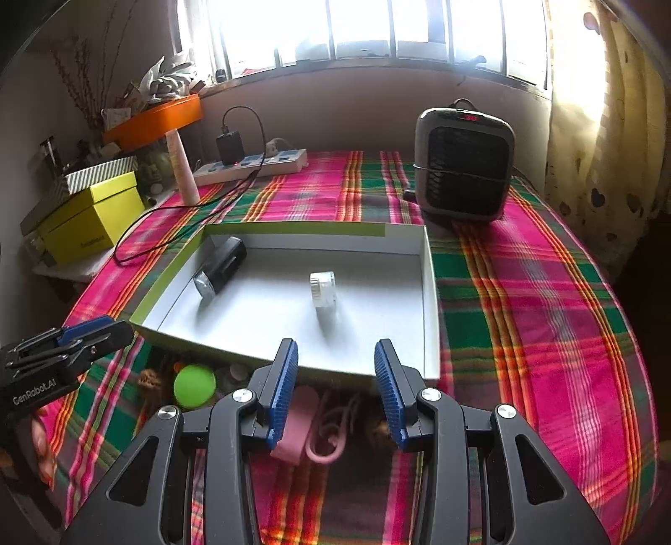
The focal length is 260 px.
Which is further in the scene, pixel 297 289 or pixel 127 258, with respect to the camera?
pixel 127 258

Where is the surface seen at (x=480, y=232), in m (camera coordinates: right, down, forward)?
(0.177, -0.059, 0.270)

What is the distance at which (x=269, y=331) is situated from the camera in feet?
0.65

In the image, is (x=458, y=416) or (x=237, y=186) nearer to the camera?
(x=458, y=416)

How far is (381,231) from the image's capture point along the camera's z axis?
0.771ft

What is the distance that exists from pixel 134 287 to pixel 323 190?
303 mm

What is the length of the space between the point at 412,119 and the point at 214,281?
21.53 inches

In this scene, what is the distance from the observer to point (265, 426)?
70 mm

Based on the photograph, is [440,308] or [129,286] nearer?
[440,308]

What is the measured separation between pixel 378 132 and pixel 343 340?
20.80 inches

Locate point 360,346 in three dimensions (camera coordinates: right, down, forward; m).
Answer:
(0.020, 0.047, 0.183)

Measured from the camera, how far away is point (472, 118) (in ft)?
0.67

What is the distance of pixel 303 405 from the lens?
0.14m

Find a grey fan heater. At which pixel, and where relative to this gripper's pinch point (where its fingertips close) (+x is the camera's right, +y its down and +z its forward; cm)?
[463, 167], offset (14.0, -16.0, 10.7)

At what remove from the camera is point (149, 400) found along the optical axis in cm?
15.7

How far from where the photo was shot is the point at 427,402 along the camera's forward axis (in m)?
0.07

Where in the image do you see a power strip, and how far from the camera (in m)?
[251, 166], 0.441 m

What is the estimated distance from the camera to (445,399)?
0.07 metres

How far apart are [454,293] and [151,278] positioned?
0.34m
